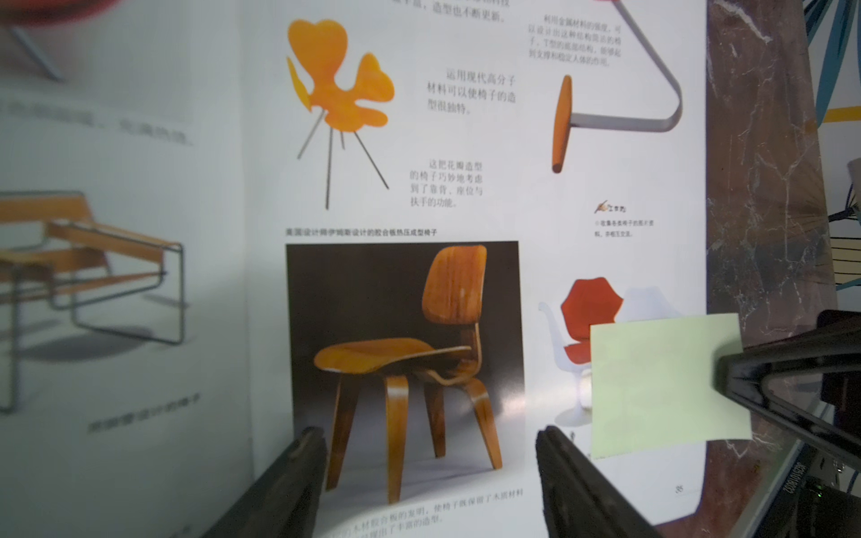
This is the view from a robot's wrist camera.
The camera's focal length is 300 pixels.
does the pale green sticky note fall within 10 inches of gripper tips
Yes

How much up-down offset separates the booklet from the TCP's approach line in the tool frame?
Up by 2.3 inches

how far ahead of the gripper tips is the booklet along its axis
1.3 inches

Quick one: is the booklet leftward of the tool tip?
Yes

